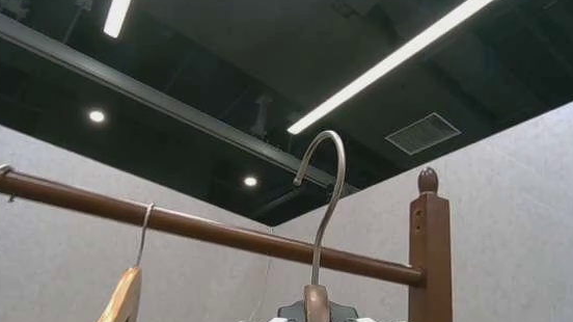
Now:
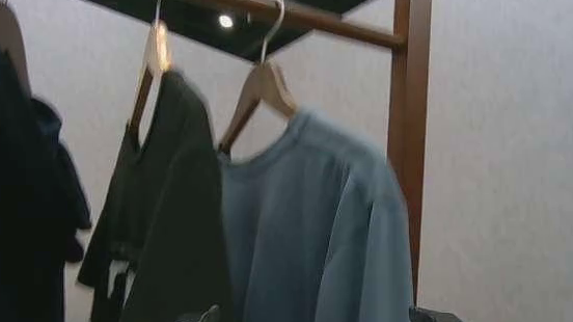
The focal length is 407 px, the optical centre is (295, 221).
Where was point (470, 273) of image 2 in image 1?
out of view
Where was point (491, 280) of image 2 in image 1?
out of view
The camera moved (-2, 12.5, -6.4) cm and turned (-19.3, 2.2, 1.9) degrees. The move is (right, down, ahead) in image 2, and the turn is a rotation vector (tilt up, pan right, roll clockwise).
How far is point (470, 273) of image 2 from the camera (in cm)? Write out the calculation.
Match in image 1: out of view, so can't triangulate
Depth ≈ 103.3 cm
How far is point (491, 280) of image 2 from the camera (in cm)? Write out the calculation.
Match in image 1: out of view, so can't triangulate
Depth ≈ 99.3 cm
